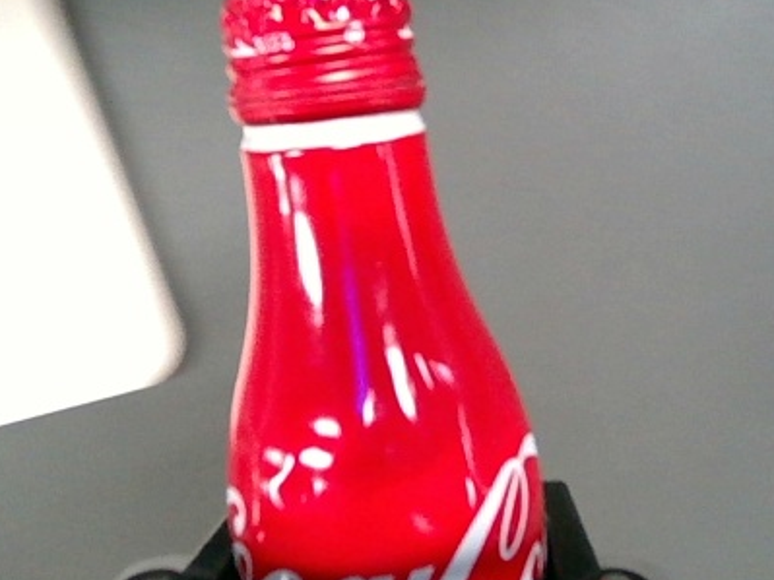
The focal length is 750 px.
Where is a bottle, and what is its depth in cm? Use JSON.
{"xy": [385, 476], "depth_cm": 9.9}
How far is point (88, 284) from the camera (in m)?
0.461
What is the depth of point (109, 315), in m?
0.465
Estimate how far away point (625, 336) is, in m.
0.473
